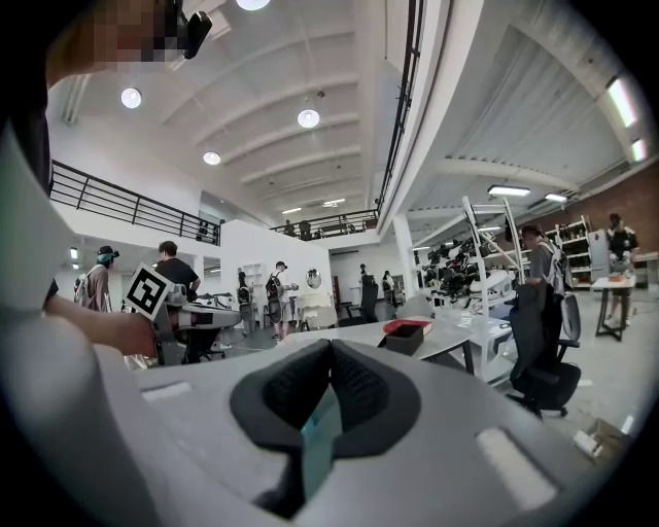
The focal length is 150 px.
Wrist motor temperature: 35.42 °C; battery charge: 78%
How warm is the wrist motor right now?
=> 35.42 °C
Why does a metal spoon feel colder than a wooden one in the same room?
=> Metal conducts heat away from your hand faster than wood does.
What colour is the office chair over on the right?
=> Black
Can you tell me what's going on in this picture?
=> Several people are standing or working around a large, high-ceilinged workshop with desks, chairs and equipment, seen past a dark gripper in the foreground.
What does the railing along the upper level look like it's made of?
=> It looks like it's made of metal.
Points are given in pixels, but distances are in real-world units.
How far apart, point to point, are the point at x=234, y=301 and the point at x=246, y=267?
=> about 4.0ft
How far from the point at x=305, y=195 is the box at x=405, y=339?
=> about 27.7ft
